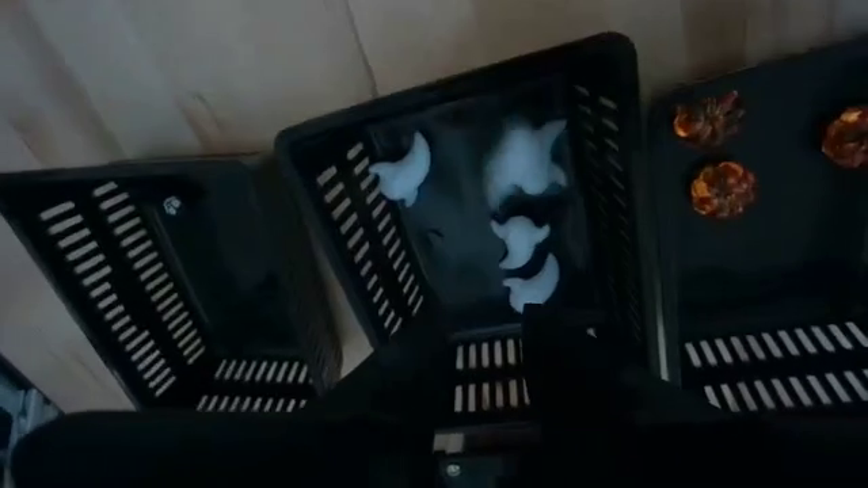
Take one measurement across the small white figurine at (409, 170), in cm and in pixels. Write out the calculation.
Physical size ~ 2.5 cm
Edge pixels: (381, 192), (430, 156)
Apparent size = sqrt((430 - 381)**2 + (192 - 156)**2) = 61 px
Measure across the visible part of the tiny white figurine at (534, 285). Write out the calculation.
Physical size ~ 2.6 cm
Edge pixels: (509, 299), (558, 272)
Apparent size = sqrt((558 - 509)**2 + (299 - 272)**2) = 56 px
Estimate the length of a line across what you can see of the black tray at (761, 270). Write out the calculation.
Physical size ~ 13.4 cm
Edge pixels: (758, 67), (758, 403)
Apparent size = 403 - 67 = 336 px
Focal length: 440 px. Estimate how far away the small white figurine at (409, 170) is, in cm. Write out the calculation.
Distance = focal length * physical size / apparent size = 440 * 2.5 / 61 = 18.0 cm
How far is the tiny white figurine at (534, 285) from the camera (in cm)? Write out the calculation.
Distance = focal length * physical size / apparent size = 440 * 2.6 / 56 = 20.4 cm
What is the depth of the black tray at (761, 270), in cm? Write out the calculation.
Distance = focal length * physical size / apparent size = 440 * 13.4 / 336 = 17.5 cm
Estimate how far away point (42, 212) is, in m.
0.180
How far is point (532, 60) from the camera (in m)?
0.120
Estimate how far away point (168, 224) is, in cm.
22.5
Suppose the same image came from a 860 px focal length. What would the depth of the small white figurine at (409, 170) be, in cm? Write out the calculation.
Distance = focal length * physical size / apparent size = 860 * 2.5 / 61 = 35.2 cm
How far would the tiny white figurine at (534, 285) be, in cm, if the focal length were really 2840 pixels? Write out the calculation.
Distance = focal length * physical size / apparent size = 2840 * 2.6 / 56 = 131.9 cm
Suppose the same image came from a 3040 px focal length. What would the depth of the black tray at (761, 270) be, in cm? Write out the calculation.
Distance = focal length * physical size / apparent size = 3040 * 13.4 / 336 = 121.2 cm
